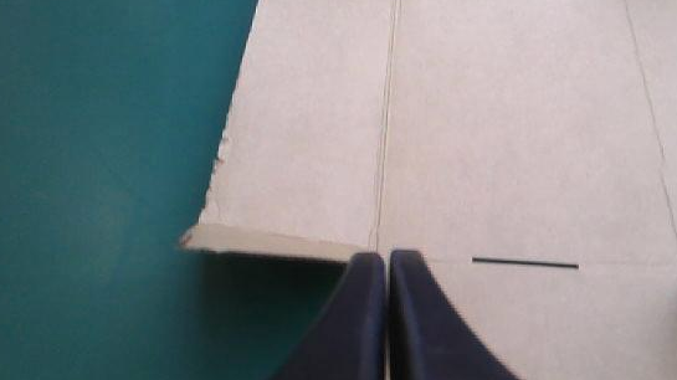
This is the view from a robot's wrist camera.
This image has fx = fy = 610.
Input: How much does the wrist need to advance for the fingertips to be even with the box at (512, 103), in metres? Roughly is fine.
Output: 0.28
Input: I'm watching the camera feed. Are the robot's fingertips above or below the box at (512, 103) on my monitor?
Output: below
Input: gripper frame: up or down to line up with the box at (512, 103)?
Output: down
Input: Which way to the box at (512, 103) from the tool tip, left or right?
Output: right
